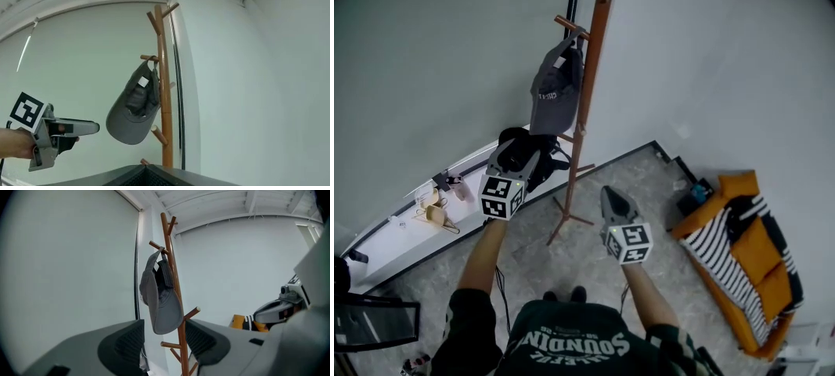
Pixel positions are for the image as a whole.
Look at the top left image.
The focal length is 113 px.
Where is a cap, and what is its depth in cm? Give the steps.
Pixel: (134, 113)
Opposite edges: (116, 140), (158, 74)
Span in pixels = √((158 − 116)² + (140 − 74)²) = 78 px
Physical span ≈ 24.0 cm
Distance from the camera = focal length × physical span ÷ span in pixels = 113 × 24.0 ÷ 78 = 34.8 cm
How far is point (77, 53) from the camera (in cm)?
82.5
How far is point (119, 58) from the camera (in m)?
0.852
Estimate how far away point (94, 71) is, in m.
0.820
